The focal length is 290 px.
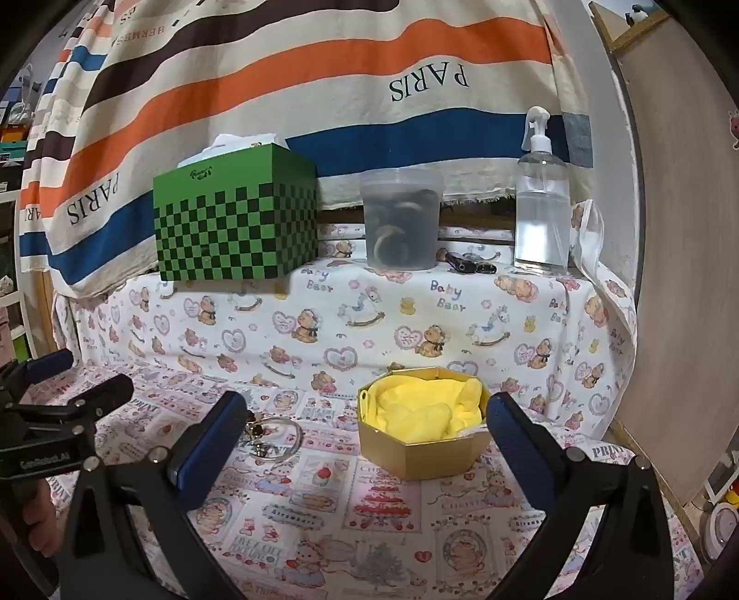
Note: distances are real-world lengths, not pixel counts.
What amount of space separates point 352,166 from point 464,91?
0.575 feet

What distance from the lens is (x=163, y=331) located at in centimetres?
32.5

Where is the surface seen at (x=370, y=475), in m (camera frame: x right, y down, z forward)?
(0.002, 0.132, 0.200)

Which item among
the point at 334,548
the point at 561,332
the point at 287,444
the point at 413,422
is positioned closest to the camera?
the point at 334,548

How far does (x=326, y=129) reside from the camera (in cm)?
31.0

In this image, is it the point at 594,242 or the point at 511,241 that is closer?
the point at 594,242

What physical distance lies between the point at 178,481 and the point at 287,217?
26.0cm

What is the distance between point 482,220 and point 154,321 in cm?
49.6

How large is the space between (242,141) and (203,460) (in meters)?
0.32

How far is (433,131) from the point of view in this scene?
28.4 centimetres

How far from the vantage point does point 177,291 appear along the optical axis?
305mm

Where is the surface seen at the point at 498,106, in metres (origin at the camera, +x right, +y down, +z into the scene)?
(0.167, -0.262, 0.263)

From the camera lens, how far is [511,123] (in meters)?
0.27

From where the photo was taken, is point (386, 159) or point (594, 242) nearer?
point (594, 242)

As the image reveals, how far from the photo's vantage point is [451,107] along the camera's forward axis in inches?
10.05

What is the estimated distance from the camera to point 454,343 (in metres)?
0.28

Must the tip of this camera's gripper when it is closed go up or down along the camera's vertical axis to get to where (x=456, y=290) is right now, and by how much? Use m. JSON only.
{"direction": "up", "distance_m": 0.057}

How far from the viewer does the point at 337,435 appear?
249mm

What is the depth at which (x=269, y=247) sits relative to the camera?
9.88 inches

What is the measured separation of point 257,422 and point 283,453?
0.06 m

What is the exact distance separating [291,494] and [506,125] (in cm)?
45.5

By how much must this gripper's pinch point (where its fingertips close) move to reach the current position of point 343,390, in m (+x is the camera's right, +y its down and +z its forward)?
(-0.029, 0.054, 0.188)

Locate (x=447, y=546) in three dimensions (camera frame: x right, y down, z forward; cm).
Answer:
(5.1, 15.1, 12.9)

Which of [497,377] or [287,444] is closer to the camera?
[287,444]

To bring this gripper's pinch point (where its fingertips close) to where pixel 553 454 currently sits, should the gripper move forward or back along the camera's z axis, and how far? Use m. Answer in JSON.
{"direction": "back", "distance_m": 0.071}

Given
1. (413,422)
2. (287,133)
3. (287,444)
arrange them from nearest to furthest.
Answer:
(413,422), (287,444), (287,133)

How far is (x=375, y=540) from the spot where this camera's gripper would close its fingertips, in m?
0.11
